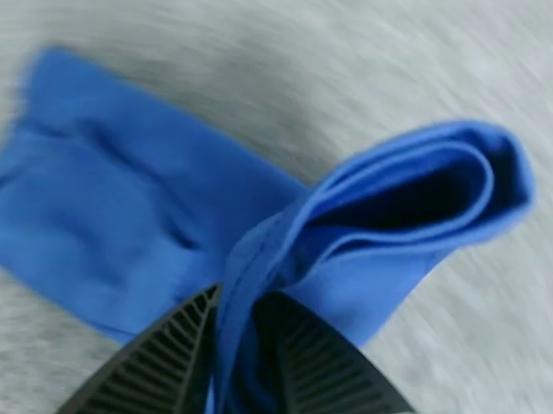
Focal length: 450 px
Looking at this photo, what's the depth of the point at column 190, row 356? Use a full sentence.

In this image, the depth of the point at column 190, row 356 is roughly 3.8 inches.

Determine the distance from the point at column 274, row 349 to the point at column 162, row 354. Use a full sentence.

Measured in 3D, the distance from the point at column 274, row 349 to the point at column 162, row 354 is 0.9 inches.

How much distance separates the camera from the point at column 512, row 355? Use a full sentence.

In this image, the depth of the point at column 512, row 355 is roughly 9.7 inches.

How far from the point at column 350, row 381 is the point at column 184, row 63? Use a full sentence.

Taking depth into account, the point at column 184, row 63 and the point at column 350, row 381 are 9.1 inches apart.

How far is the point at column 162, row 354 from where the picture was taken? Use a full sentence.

The camera is separated from the point at column 162, row 354 by 3.7 inches.

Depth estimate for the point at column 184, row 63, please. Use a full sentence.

The estimated depth of the point at column 184, row 63 from the camera is 10.7 inches.

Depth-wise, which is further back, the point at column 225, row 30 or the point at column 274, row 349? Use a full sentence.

Ranking the point at column 225, row 30 and the point at column 274, row 349 by depth, the farther comes out as the point at column 225, row 30.

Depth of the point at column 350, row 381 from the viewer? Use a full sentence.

In camera coordinates, the point at column 350, row 381 has a depth of 3.4 inches.

